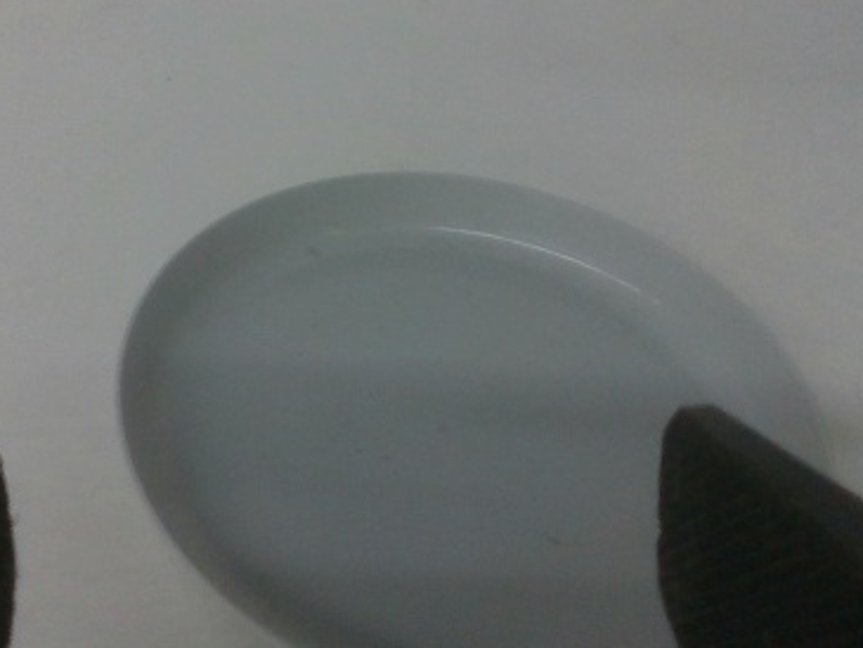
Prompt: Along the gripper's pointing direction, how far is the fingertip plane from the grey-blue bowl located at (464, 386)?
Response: 16.2 centimetres

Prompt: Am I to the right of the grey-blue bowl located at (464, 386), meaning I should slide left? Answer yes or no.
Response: No

